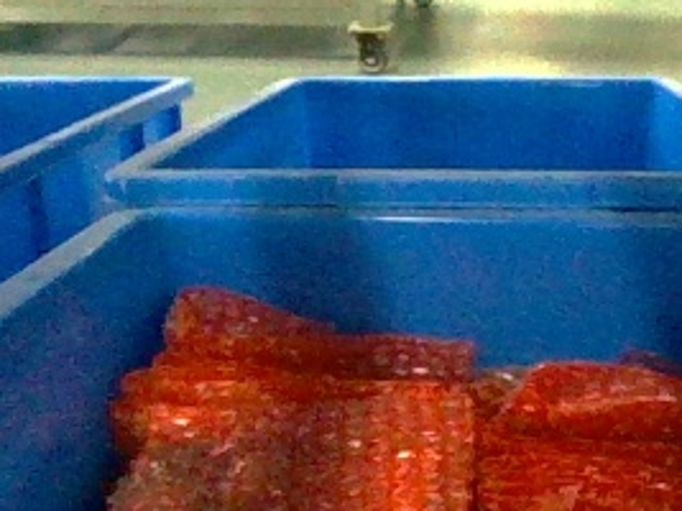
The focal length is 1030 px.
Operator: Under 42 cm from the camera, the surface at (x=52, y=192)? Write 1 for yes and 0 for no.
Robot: 0
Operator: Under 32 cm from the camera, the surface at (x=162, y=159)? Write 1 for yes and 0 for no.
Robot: 0
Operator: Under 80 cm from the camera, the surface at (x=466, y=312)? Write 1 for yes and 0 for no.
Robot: 1
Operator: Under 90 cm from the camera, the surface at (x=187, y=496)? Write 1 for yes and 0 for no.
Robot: 1
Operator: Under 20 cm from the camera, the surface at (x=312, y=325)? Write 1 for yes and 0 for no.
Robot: 0
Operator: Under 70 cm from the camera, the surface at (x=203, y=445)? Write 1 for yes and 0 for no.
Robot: 1
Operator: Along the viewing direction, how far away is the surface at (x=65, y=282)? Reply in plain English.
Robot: That's 41.4 cm.
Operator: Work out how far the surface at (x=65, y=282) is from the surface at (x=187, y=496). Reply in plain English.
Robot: 9.7 cm or so.
